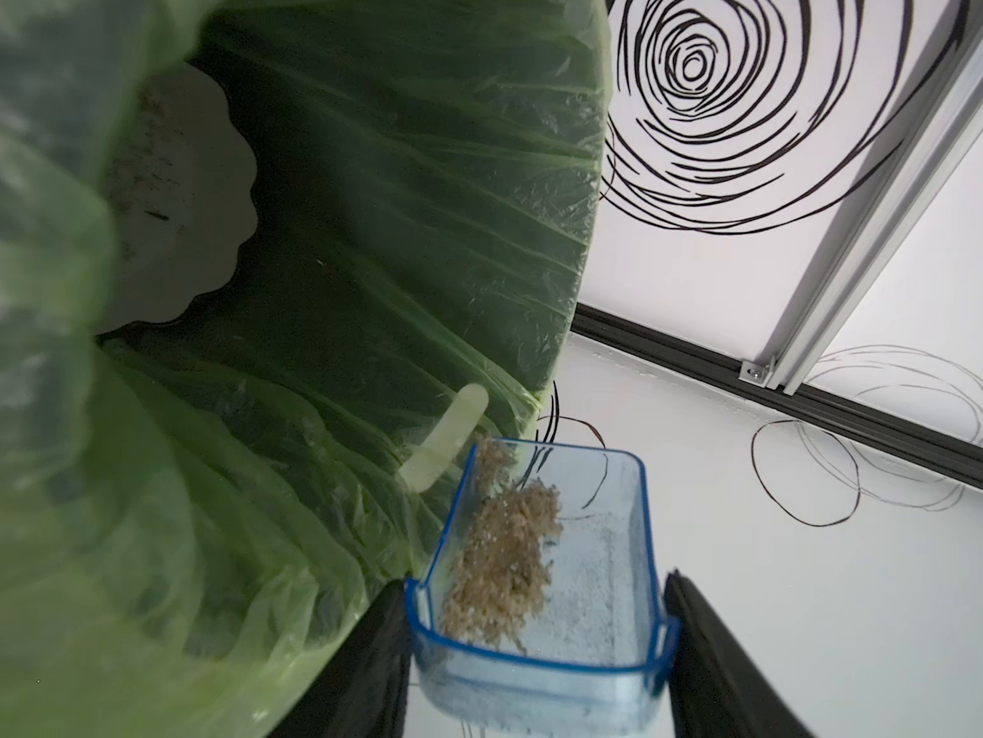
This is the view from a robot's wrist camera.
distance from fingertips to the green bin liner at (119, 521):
3 inches
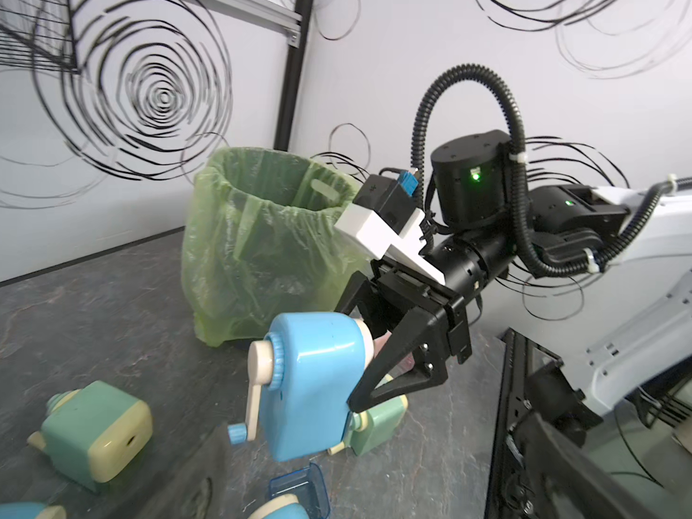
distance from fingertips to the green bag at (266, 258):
11 inches
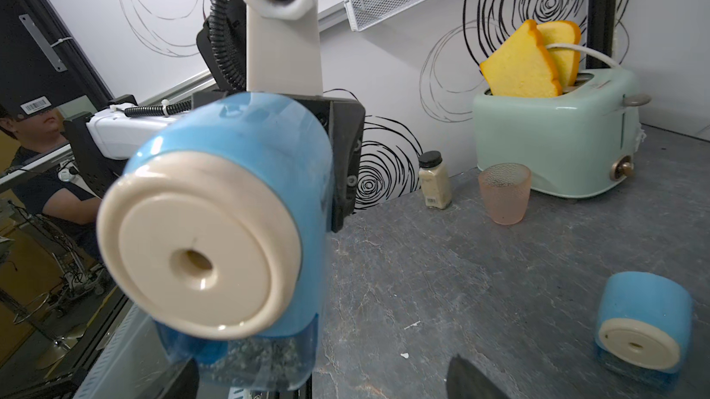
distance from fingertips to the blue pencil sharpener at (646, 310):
13 inches
